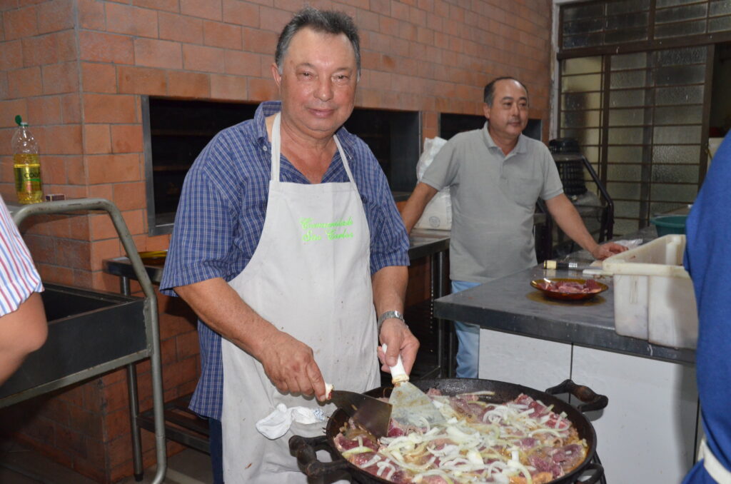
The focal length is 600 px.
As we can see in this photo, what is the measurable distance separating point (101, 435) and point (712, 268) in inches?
111

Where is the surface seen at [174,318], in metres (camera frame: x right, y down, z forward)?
(-0.98, 0.39, 3.07)

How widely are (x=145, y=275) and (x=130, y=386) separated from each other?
701mm

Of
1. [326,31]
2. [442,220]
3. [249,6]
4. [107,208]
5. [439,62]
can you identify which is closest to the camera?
[326,31]

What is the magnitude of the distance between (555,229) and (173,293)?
451 centimetres

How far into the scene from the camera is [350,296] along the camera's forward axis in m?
1.87

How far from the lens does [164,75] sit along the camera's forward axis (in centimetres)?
291

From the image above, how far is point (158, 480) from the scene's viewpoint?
2.52 m

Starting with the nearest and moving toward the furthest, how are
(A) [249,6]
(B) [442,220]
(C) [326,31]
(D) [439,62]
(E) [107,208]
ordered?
(C) [326,31] → (E) [107,208] → (A) [249,6] → (B) [442,220] → (D) [439,62]

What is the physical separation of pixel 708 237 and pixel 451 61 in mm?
4536

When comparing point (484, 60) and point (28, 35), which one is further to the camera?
point (484, 60)

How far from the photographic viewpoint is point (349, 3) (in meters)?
4.01

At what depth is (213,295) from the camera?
164 centimetres

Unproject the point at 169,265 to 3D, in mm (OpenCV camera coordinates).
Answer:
(-545, 67, 1672)

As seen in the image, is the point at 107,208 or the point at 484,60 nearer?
the point at 107,208

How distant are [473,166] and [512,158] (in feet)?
0.74

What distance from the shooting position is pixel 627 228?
7.01m

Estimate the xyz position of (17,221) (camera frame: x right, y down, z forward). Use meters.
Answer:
(-1.22, -0.07, 2.10)

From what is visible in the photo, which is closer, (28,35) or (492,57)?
(28,35)

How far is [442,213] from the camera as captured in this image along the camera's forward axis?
12.9 ft

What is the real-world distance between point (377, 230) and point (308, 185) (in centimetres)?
39

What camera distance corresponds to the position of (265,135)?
1816mm

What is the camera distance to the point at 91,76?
2.63 meters
